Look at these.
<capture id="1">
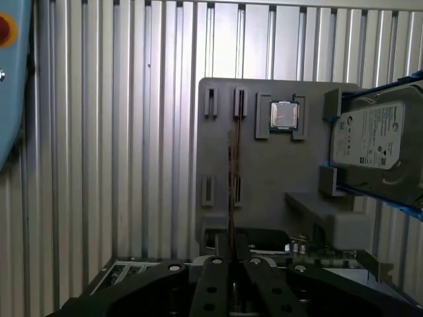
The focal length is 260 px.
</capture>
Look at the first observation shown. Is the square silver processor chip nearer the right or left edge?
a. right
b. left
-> a.
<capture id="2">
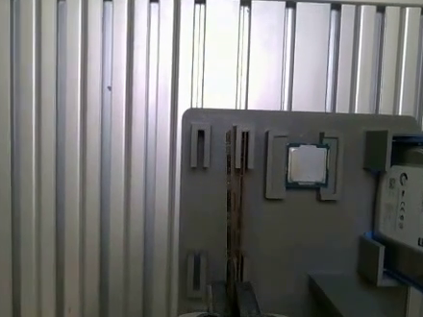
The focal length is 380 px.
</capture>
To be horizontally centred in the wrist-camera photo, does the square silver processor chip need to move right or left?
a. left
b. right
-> a.
